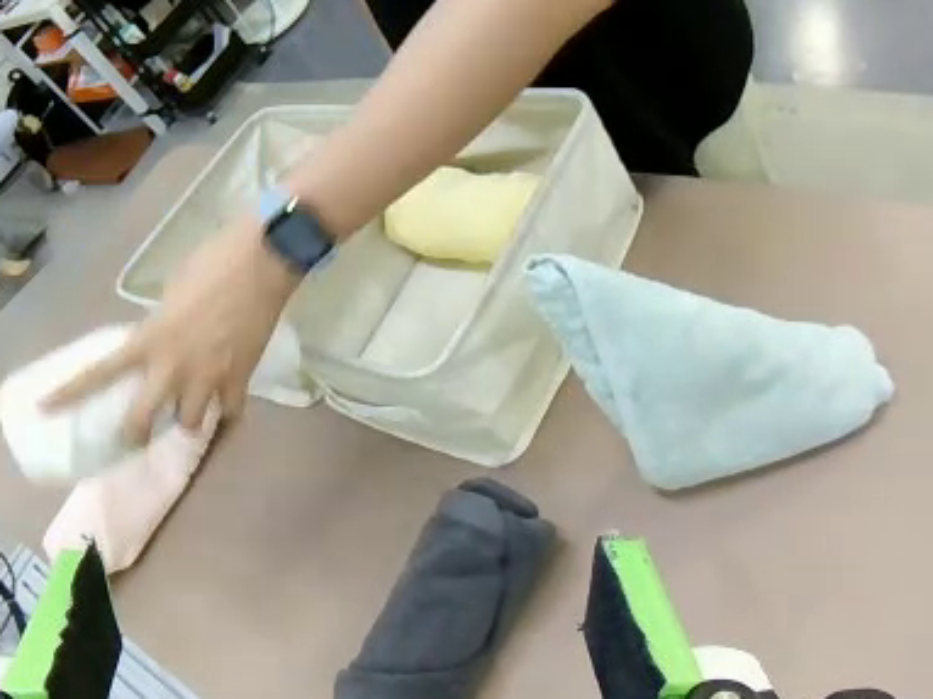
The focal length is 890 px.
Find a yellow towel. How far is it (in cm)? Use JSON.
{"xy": [459, 215], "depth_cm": 76.2}
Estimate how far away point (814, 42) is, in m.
1.954
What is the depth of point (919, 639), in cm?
43.6
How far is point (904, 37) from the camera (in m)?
1.797
